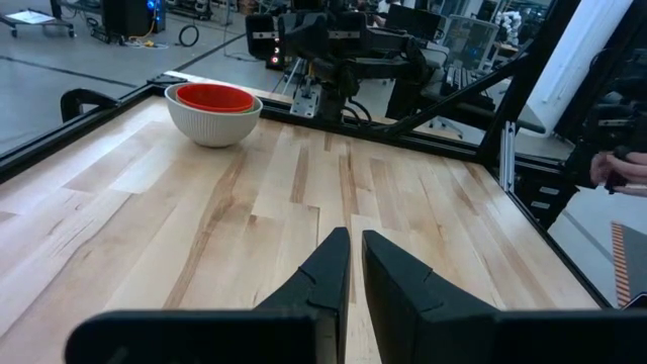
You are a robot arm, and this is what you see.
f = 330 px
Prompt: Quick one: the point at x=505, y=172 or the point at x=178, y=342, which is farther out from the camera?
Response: the point at x=505, y=172

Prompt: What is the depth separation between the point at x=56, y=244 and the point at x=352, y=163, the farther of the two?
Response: about 28.3 cm

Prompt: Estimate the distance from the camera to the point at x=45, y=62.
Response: about 302.6 cm

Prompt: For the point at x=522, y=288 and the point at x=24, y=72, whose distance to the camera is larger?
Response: the point at x=24, y=72

